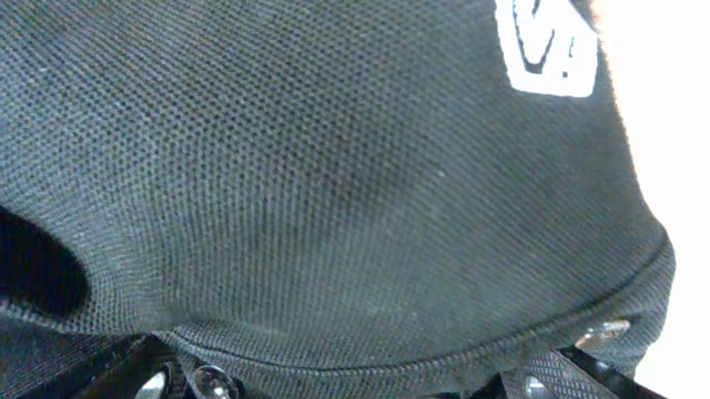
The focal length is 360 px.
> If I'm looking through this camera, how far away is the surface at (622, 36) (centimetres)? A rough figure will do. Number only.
9
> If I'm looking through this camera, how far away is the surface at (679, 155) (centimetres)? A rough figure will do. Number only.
9
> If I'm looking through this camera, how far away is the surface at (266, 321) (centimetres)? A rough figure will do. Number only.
7
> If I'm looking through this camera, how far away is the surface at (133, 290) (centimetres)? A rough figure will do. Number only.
6
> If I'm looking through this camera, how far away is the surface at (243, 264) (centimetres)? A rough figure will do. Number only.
6
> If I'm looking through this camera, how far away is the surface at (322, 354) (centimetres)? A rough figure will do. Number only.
7
